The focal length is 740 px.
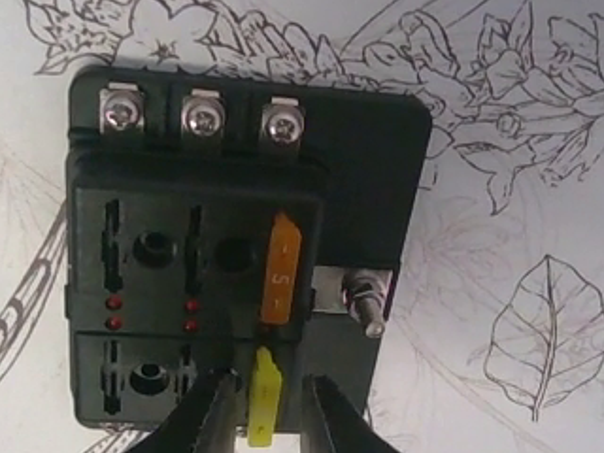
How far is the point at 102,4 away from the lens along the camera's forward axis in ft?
0.45

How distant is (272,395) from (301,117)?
0.06 meters

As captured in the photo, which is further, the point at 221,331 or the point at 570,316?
the point at 570,316

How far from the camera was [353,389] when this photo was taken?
0.18 meters

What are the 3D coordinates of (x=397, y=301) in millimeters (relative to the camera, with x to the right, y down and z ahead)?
(22, 18, 175)

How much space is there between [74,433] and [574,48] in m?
0.14

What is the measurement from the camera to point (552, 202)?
16.9cm

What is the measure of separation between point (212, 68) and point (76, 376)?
0.07 m

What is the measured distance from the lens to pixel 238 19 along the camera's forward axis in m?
0.14

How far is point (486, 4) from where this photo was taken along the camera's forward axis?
147mm

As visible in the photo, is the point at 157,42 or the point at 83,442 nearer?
the point at 157,42

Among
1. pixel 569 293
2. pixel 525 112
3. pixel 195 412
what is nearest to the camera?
pixel 195 412

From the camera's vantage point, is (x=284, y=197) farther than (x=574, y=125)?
No

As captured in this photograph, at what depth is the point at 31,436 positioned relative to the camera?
178mm

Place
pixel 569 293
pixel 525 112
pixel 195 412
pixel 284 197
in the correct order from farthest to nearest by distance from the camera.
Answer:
pixel 569 293 → pixel 525 112 → pixel 284 197 → pixel 195 412

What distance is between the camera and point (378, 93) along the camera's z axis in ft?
0.50

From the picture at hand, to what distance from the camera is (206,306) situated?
14.5 centimetres

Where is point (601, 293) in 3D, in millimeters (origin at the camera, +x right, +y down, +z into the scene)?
(73, 17, 182)

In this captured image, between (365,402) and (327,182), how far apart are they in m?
0.07

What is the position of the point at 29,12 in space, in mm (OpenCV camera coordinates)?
(-49, -39, 136)

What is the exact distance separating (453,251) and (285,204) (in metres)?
0.05

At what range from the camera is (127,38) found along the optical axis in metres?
0.14

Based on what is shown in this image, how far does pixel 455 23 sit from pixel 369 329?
0.06 m
